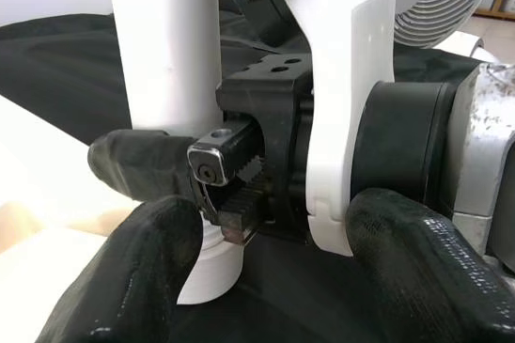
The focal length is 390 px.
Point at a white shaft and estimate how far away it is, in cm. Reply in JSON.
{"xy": [165, 3], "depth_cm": 13.1}
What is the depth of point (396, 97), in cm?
10.4
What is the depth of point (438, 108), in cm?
9.7
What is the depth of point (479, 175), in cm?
8.5
